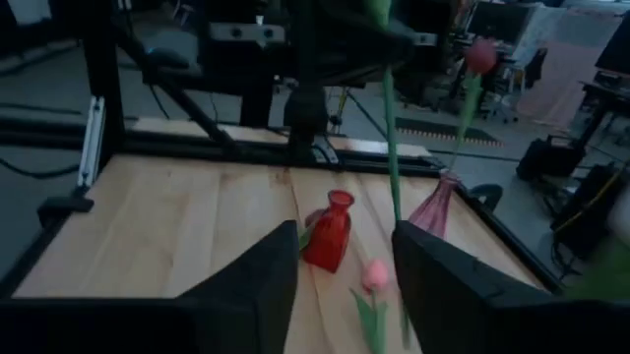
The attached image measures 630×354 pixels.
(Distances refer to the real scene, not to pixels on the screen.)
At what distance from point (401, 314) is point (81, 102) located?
9.518ft

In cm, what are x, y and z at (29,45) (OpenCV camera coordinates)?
(-257.6, -118.6, 282.3)

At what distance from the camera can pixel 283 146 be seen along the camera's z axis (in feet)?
2.334

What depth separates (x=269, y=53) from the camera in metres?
0.202

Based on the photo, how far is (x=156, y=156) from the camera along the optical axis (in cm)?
61.0

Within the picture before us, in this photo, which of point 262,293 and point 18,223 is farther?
point 18,223

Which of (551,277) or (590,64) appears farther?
(590,64)

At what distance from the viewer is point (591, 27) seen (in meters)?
3.928

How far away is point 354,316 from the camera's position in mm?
398

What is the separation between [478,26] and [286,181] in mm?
4673

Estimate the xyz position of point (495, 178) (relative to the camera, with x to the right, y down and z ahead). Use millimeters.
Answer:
(1583, -2, 2837)

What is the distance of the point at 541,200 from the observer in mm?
2638

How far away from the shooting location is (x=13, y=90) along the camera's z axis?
2378 mm

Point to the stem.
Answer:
(391, 147)

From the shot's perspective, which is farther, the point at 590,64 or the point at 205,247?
the point at 590,64

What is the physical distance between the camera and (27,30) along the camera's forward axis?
2.767 meters

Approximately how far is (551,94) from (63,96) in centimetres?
550.2

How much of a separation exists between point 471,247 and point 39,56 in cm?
406.2
